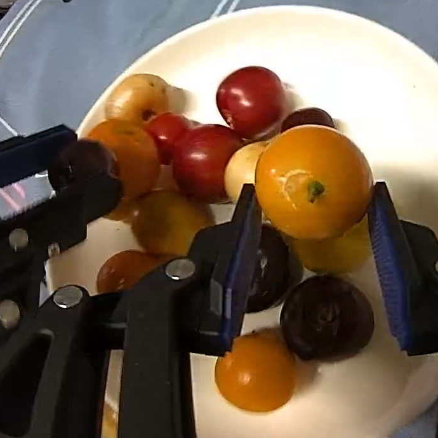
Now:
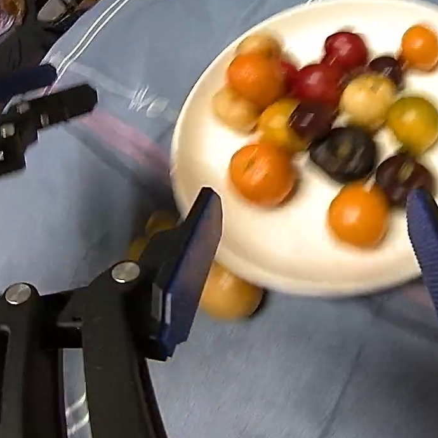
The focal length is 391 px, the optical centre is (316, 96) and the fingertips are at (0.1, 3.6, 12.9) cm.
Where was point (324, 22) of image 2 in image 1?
[233, 42]
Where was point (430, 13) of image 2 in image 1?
[375, 28]
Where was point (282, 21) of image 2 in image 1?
[176, 48]
